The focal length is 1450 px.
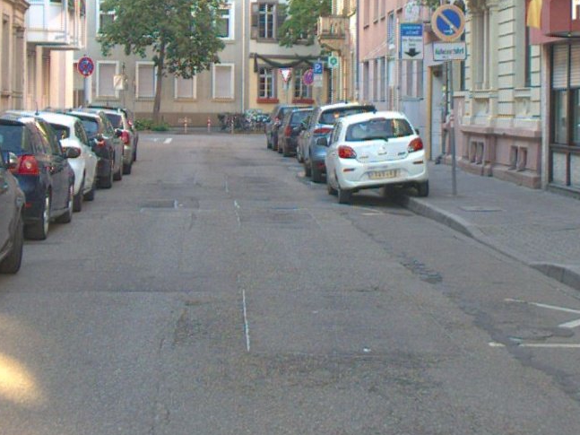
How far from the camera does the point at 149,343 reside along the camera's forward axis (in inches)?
379

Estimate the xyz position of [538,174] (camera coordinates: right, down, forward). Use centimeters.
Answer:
(455, -77, 2671)

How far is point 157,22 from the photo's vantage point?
7921 cm

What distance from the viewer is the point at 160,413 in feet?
24.3

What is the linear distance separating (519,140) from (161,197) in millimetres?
7617

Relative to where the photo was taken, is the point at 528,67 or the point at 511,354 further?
the point at 528,67

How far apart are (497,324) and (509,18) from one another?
63.9 feet

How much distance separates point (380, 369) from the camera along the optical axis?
9.00 meters

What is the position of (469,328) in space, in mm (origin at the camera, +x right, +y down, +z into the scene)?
(1323, 778, 10841)

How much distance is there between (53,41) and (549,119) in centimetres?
2535

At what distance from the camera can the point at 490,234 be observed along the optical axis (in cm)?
1870

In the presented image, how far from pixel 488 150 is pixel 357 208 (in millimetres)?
8166

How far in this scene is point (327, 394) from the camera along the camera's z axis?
8.10 metres

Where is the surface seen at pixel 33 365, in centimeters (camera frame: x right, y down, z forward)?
(-157, 86, 892)

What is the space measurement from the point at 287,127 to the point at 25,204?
3226cm

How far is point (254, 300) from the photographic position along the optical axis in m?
12.1

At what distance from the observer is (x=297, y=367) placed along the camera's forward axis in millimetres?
8888

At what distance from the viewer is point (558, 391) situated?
8.55 meters

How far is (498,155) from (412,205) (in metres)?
6.24
